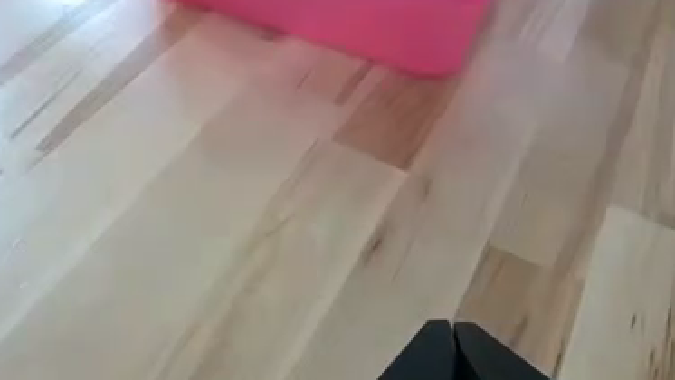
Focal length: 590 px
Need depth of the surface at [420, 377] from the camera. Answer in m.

It's 0.077 m away.

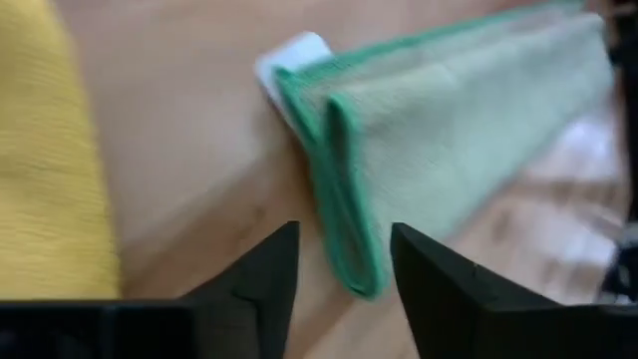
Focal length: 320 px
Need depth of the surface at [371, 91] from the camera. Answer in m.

It's 0.145 m away.

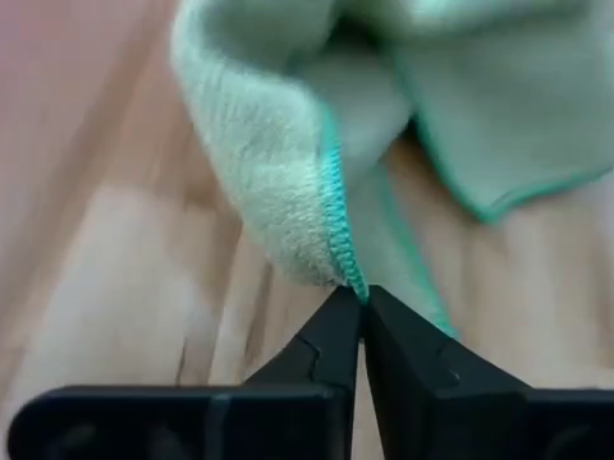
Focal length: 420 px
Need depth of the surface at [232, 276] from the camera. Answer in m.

It's 0.125 m away.

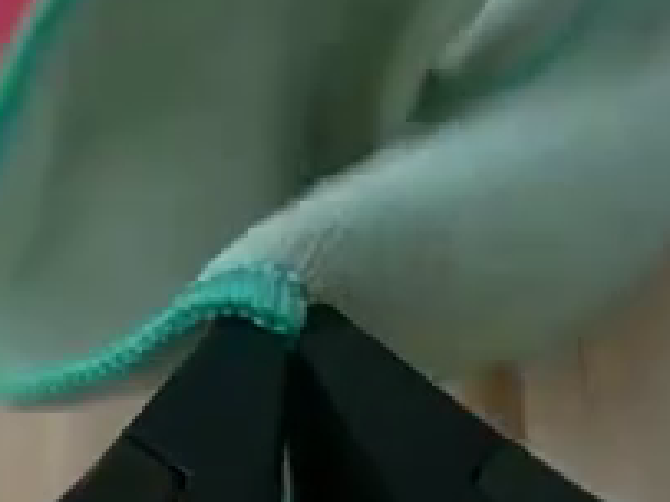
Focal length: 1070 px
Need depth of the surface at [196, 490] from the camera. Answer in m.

It's 0.067 m away.

